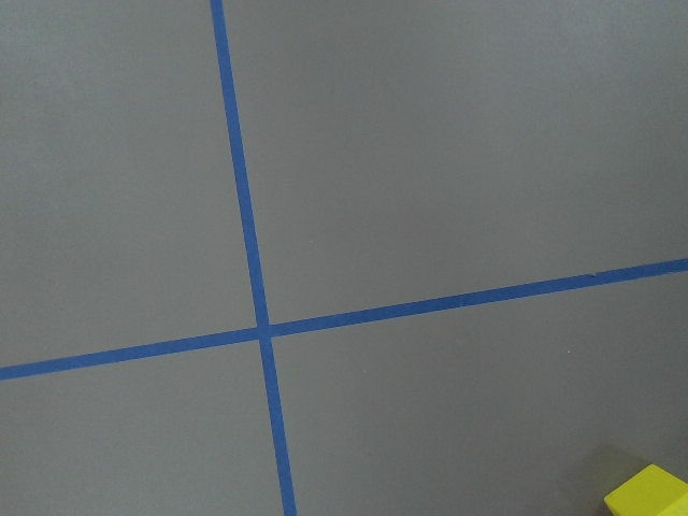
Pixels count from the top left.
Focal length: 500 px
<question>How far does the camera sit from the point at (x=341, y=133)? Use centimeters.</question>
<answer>40.7 cm or so.</answer>
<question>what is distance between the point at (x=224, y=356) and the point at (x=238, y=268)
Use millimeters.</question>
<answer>That's roughly 71 mm.</answer>
